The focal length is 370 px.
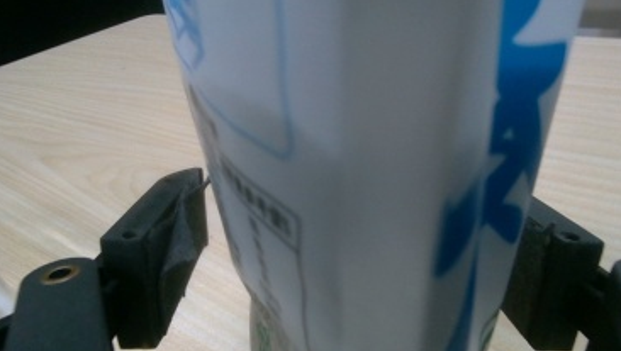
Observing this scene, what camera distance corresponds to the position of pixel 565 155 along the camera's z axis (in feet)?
0.716

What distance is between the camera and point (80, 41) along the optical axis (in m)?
0.511

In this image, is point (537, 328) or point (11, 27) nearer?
point (537, 328)

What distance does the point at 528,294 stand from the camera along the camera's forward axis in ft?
0.235

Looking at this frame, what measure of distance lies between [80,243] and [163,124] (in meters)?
0.125

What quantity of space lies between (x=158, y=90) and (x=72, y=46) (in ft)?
0.855

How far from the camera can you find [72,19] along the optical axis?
0.780 metres

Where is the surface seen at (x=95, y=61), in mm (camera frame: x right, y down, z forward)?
(-261, -138, 432)

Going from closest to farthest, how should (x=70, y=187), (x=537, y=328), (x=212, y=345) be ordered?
(x=537, y=328), (x=212, y=345), (x=70, y=187)

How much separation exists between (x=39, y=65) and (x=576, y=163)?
55.4 cm

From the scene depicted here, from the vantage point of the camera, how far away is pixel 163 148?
0.261 metres

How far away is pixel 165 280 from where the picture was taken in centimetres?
6.9

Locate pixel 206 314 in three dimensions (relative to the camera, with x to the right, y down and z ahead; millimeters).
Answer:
(-44, 58, 154)

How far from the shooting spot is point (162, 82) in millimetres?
361

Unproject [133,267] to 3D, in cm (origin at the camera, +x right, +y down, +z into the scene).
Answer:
(-3.1, 1.6, 6.4)

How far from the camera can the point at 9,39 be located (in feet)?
2.276

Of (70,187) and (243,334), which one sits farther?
(70,187)

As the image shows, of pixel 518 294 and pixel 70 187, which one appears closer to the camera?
pixel 518 294

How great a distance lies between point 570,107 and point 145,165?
29.4cm

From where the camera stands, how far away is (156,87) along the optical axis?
35.2cm

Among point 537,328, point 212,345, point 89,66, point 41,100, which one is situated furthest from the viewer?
point 89,66
